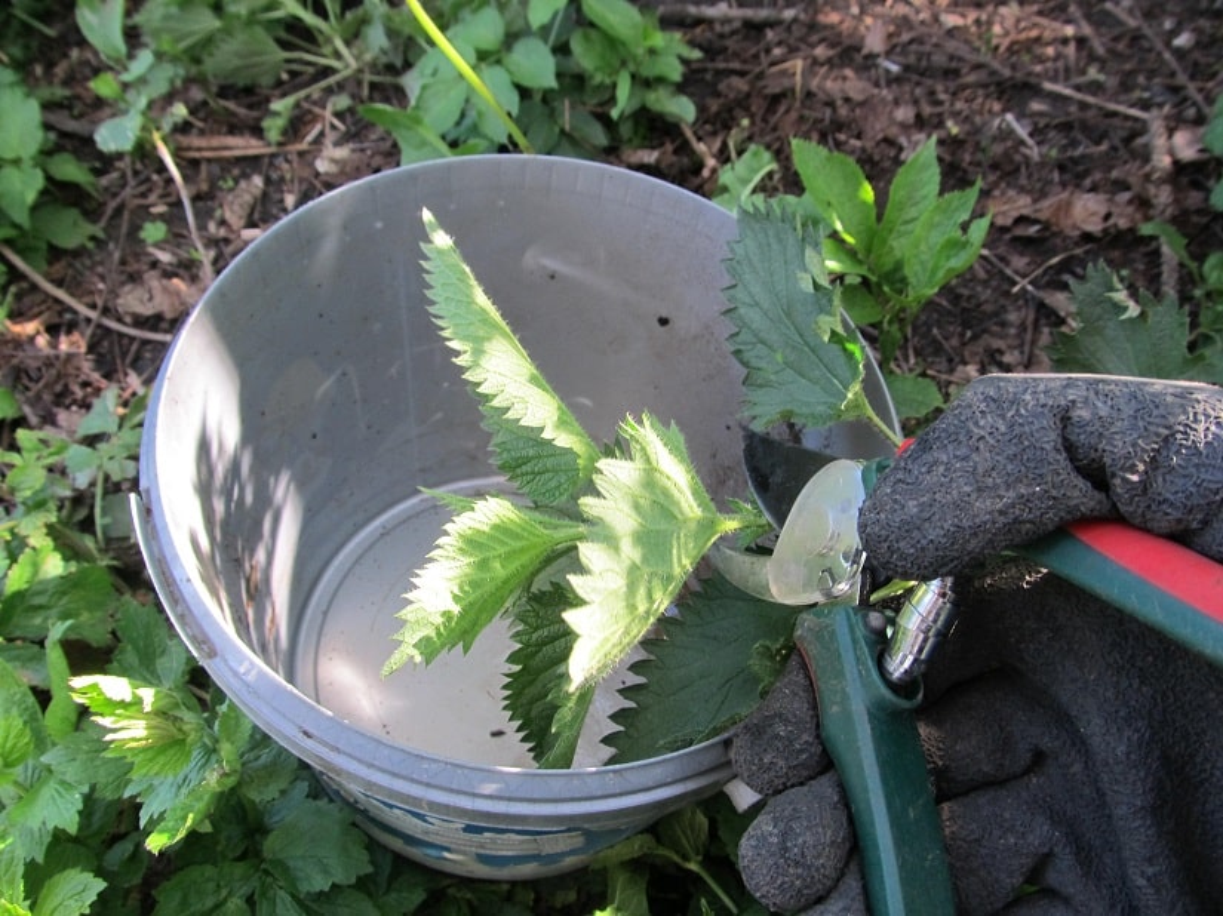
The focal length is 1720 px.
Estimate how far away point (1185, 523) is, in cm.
46.5
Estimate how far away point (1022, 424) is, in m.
0.48
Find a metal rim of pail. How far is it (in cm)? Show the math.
Position in the image: (372, 749)
Edge pixels: (390, 174), (432, 808)
Span in the image = sqrt((432 - 390)**2 + (808 - 174)**2) = 635 px
True span ~ 19.3 cm
Depth = focal length * true span / span in the image = 1720 * 19.3 / 635 = 52.3 cm
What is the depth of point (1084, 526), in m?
0.48
